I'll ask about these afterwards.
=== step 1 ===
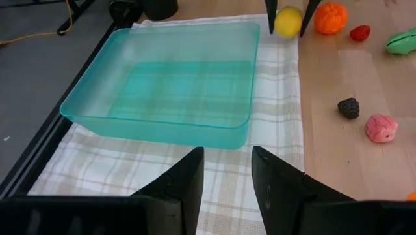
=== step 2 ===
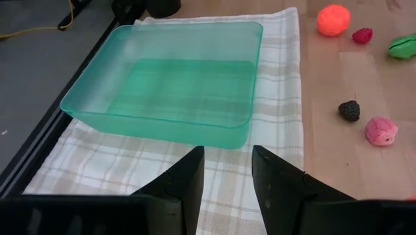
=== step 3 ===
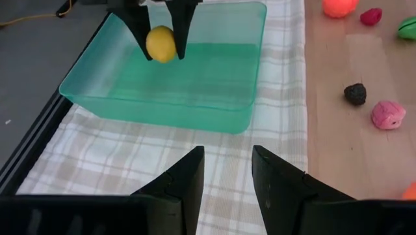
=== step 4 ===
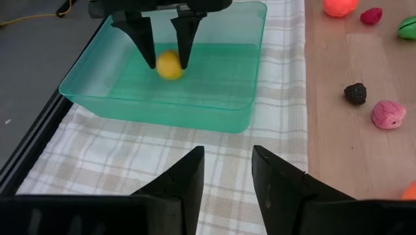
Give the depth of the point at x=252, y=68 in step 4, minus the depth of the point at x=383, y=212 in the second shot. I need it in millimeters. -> 285 mm
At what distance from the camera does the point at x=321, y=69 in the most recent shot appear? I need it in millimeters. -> Roughly 302 mm
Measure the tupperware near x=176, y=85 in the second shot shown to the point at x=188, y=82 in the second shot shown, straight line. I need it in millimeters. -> Roughly 21 mm
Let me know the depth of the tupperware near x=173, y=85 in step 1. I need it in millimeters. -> Roughly 360 mm
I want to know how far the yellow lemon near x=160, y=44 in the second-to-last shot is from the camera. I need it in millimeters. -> Roughly 259 mm
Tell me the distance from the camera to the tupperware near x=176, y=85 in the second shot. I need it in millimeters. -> Roughly 356 mm
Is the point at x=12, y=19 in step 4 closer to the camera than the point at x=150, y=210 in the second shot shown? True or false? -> False
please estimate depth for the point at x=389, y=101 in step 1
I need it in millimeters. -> Roughly 278 mm
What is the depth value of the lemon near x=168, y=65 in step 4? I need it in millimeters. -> Roughly 298 mm
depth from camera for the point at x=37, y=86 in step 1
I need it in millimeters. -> Roughly 1845 mm
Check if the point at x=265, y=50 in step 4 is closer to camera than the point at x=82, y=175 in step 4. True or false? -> False
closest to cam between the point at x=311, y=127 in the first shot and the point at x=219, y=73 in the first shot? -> The point at x=311, y=127 in the first shot
